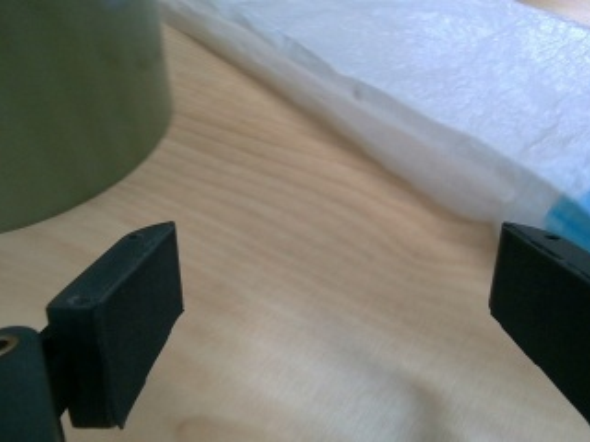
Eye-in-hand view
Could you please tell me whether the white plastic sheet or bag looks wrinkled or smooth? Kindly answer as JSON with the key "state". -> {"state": "wrinkled"}
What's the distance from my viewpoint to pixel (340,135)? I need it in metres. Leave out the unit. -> 0.21
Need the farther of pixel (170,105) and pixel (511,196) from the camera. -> pixel (170,105)
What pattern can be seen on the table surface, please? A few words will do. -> Light wood grain
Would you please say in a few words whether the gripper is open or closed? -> The gripper is open
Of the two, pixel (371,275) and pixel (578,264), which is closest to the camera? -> pixel (578,264)
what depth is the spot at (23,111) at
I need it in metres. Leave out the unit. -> 0.14
